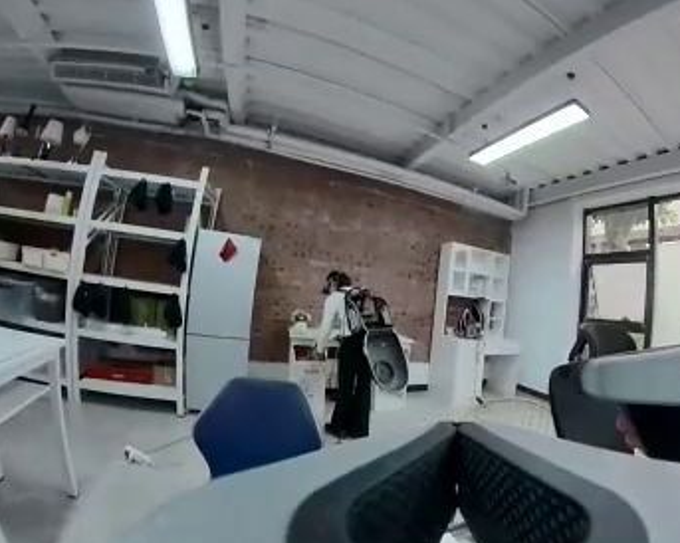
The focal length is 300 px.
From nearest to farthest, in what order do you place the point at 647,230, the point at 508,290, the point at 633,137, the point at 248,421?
the point at 248,421 → the point at 633,137 → the point at 647,230 → the point at 508,290

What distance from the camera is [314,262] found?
11.118 feet

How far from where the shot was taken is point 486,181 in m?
3.665

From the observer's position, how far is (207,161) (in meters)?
3.158

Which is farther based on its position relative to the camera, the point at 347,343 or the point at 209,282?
the point at 209,282

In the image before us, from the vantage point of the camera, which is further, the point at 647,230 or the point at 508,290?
the point at 508,290

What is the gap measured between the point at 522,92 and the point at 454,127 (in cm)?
81.6

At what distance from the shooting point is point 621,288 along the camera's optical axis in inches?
91.93

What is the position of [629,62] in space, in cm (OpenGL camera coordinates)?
(176.1, 148.5, -109.6)

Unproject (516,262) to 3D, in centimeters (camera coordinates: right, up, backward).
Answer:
(252.8, 14.3, -379.2)

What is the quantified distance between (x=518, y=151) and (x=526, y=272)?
5.813 ft

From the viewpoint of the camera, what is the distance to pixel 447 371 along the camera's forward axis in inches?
128.24

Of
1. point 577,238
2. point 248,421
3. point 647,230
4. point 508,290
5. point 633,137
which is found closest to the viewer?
point 248,421

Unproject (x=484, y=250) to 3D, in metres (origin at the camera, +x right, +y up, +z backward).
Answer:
(1.891, 0.292, -3.616)

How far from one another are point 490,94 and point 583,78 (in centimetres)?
74.4

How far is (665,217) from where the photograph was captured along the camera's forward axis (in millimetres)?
1877

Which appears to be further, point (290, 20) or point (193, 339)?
point (193, 339)

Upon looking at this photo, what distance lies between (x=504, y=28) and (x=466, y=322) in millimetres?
2993

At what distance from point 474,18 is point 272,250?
274.5 centimetres

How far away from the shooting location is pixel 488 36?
148.6 cm

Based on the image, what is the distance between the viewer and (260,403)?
3.588ft

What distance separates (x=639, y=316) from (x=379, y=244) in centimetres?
316.4

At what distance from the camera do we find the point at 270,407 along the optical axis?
1092mm
